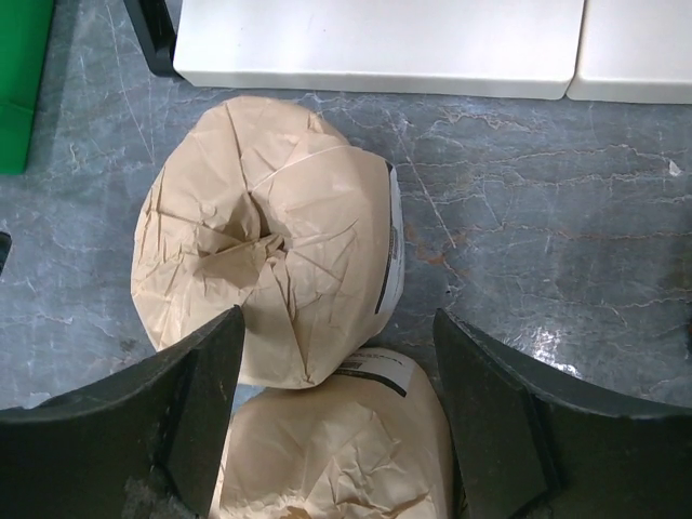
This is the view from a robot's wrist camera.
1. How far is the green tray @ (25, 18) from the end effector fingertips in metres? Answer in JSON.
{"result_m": 0.336}
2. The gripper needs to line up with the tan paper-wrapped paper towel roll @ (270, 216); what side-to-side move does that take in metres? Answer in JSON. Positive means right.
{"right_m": -0.025}
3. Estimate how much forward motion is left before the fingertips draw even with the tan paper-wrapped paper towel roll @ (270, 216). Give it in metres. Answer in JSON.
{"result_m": 0.033}
